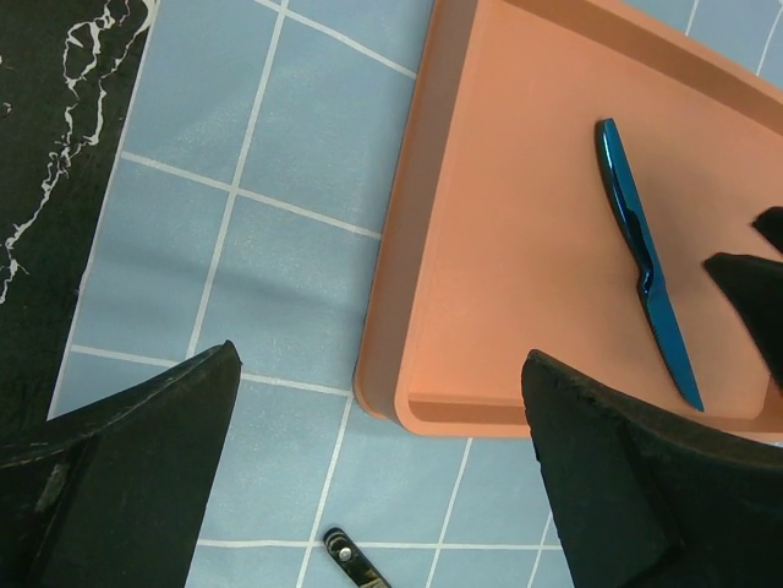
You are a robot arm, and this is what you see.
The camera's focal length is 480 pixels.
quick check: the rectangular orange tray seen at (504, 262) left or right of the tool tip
right

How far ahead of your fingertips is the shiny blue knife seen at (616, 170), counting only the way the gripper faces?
about 15cm

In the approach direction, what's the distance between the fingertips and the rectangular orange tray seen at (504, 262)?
about 10cm

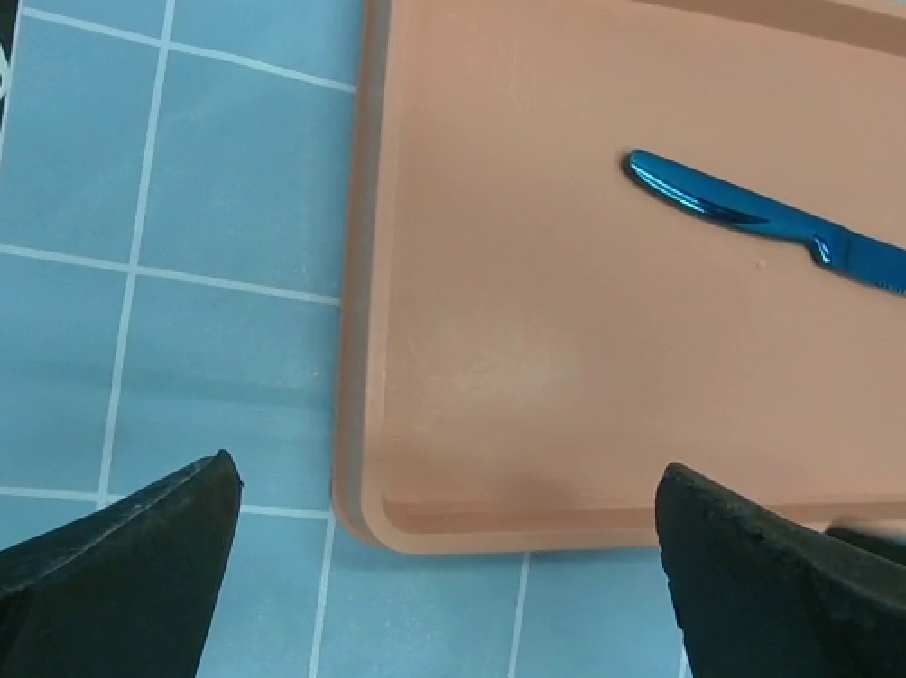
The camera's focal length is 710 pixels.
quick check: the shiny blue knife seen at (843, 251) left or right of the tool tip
right

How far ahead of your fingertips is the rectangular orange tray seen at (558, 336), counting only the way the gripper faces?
about 11cm

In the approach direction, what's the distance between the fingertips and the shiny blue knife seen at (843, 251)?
about 17cm

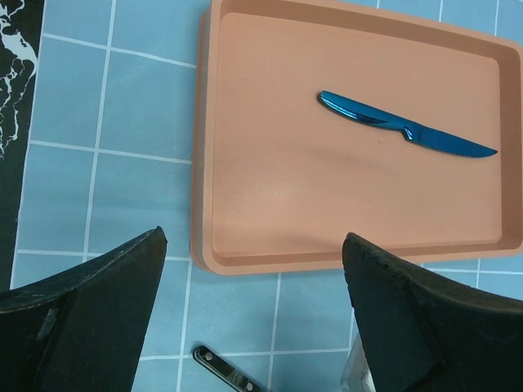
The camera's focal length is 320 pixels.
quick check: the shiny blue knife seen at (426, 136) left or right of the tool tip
right

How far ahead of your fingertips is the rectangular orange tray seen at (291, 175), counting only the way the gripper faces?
about 11cm

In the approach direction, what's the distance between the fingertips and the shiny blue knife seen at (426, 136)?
about 17cm

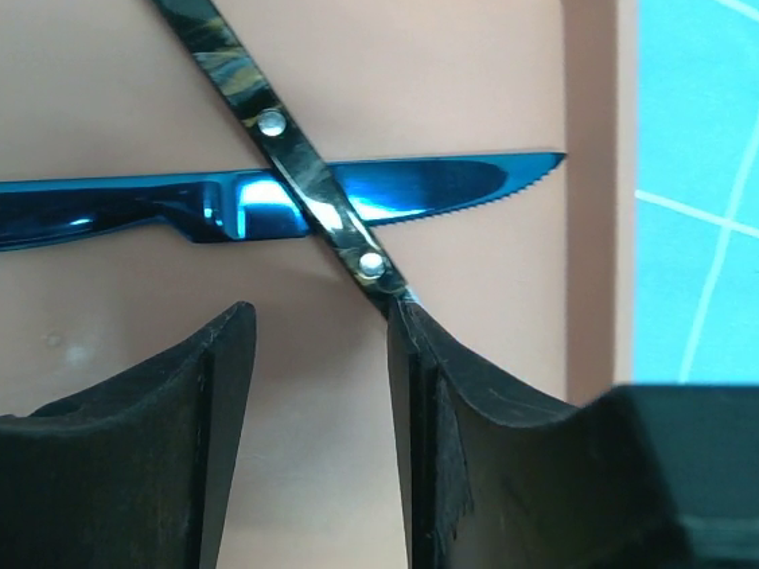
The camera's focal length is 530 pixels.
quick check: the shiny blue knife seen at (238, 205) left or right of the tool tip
left

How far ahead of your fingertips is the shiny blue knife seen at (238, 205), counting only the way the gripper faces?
about 2cm

